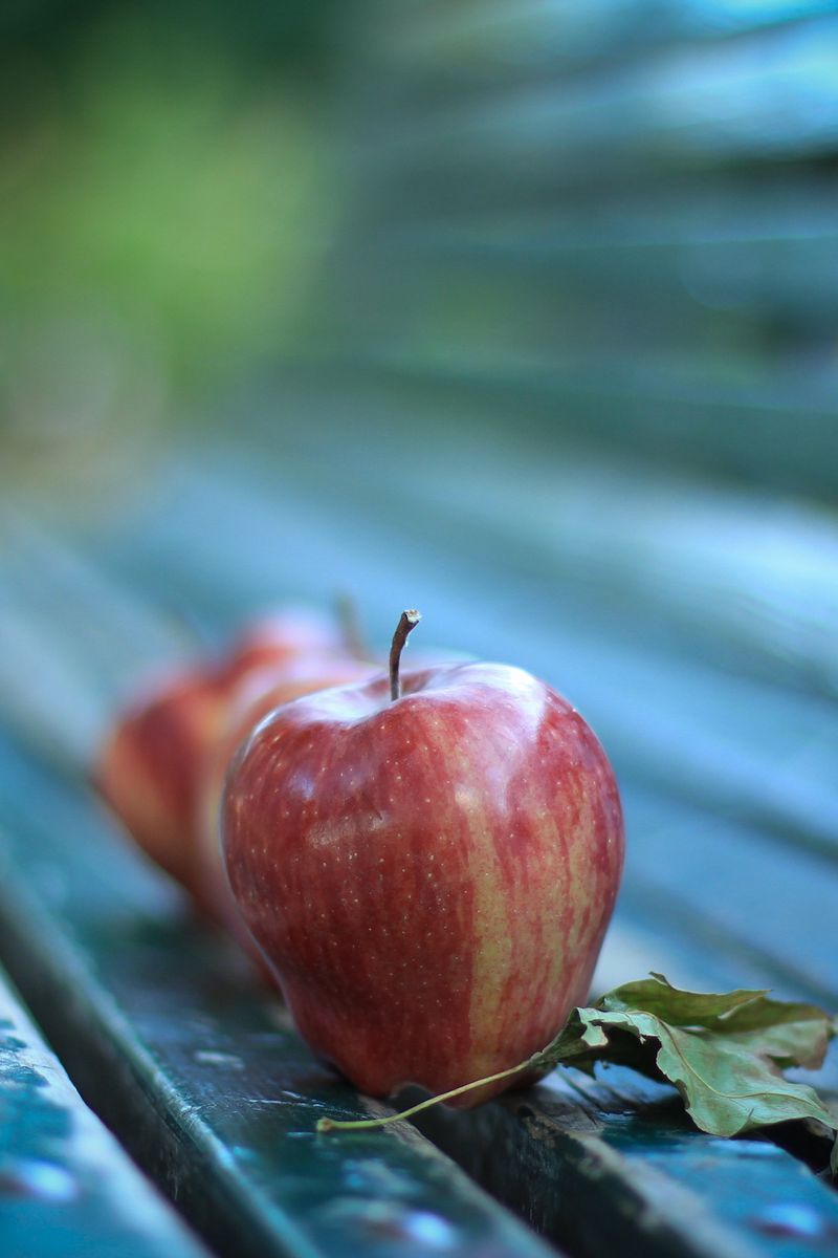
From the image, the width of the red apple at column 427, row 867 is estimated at 67 mm.
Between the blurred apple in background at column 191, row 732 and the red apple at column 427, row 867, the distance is 156 mm.
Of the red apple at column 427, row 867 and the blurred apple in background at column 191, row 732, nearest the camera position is the red apple.
